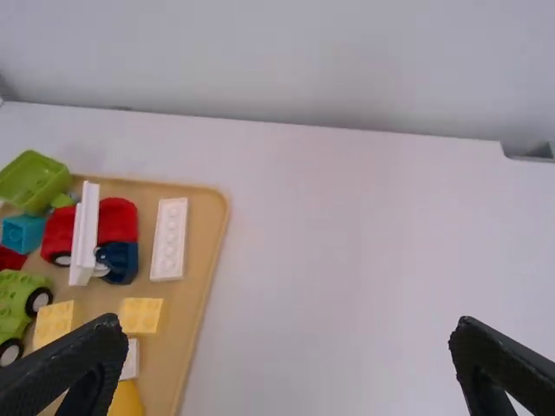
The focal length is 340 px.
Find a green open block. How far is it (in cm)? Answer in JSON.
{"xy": [34, 181], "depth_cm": 38.5}
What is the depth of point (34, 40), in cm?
44.2
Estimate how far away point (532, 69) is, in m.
0.382
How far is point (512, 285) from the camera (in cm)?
33.5
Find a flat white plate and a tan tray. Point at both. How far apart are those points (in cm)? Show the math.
Flat white plate: at (169, 240), depth ~ 36.0 cm
Tan tray: at (198, 269), depth ~ 35.0 cm
Difference across the image ~ 4.4 cm
Depth difference = 36.0 - 35.0 = 1.0 cm
Distance = sqrt(difference across the image**2 + depth difference**2) = sqrt(4.4**2 + 1.0**2) = 4.5 cm
